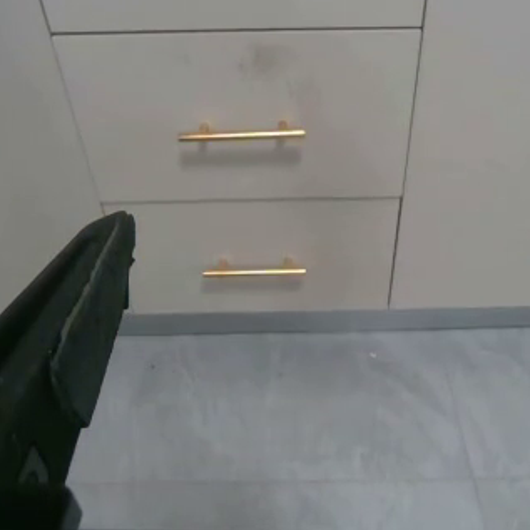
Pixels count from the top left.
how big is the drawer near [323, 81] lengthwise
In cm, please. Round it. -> 41cm.
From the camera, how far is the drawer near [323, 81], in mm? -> 645mm.
